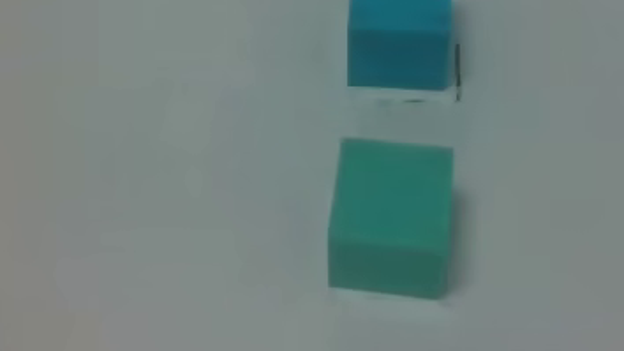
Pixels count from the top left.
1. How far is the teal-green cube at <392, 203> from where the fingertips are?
The fingertips are 25.1 centimetres from the teal-green cube at <392, 203>.
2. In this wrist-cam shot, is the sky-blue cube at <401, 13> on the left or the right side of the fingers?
Right.
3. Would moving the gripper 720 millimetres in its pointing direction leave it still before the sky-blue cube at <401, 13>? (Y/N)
N
